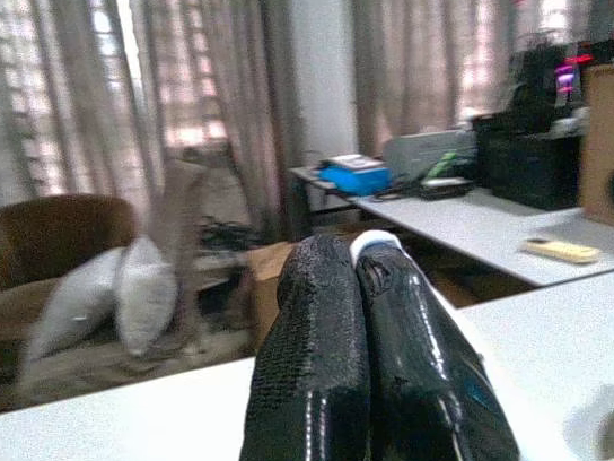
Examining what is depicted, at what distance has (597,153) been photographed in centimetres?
93.6

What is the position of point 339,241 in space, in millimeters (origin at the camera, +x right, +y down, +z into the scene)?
(6, 2, 92)

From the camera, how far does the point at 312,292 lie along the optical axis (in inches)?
2.86

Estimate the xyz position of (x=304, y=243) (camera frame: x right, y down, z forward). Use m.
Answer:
(-0.001, 0.003, 0.093)

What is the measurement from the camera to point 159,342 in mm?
1176

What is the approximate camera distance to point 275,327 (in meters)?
0.07

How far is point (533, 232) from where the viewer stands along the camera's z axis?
0.94 meters

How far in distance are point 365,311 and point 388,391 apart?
0.02 meters

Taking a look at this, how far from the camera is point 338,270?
0.08m

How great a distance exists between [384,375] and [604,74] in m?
1.08

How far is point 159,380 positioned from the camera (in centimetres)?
58.8

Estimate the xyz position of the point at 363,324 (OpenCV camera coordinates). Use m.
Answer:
(0.009, 0.014, 0.070)

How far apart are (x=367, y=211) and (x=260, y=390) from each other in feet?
4.01

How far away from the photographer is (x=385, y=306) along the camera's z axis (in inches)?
2.80

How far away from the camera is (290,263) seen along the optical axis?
3.44 inches
